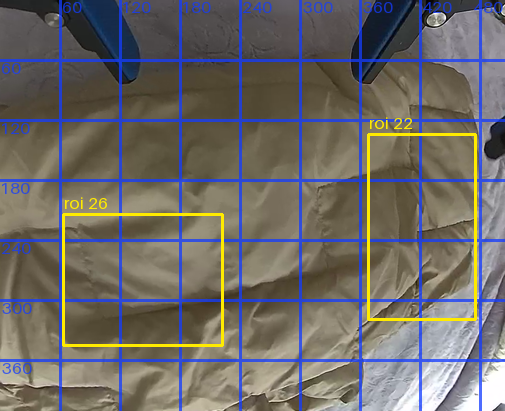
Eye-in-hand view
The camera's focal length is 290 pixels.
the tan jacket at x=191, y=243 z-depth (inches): 6.3
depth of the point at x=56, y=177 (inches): 5.2
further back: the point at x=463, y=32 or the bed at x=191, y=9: point at x=463, y=32
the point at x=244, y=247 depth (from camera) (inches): 6.7
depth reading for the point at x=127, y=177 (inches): 5.6
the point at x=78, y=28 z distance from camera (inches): 2.4
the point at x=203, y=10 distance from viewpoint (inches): 7.2
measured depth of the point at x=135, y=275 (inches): 6.1
